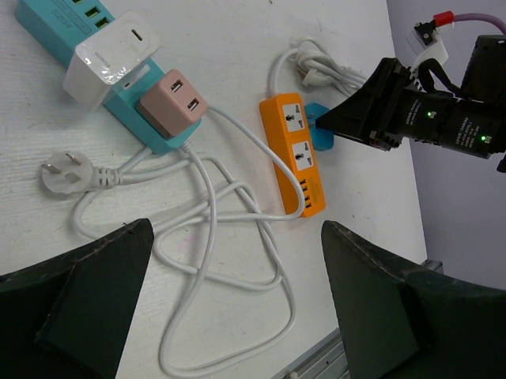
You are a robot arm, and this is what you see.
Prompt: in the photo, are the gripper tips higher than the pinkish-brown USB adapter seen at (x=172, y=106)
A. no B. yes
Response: A. no

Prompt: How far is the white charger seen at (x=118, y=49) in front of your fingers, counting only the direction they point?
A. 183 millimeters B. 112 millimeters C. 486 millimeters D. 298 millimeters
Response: B. 112 millimeters

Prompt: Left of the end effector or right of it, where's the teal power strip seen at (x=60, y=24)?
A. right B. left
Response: B. left

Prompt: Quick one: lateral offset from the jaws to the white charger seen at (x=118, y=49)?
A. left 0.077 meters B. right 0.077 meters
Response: A. left 0.077 meters

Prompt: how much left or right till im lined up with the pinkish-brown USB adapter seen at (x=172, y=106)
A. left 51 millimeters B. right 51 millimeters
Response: A. left 51 millimeters

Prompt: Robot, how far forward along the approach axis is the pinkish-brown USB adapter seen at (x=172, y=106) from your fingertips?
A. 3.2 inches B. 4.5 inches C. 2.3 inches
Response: B. 4.5 inches

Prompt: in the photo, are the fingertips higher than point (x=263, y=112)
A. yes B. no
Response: B. no

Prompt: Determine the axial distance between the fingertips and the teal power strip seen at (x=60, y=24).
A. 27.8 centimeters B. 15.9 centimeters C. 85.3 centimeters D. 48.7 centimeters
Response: B. 15.9 centimeters

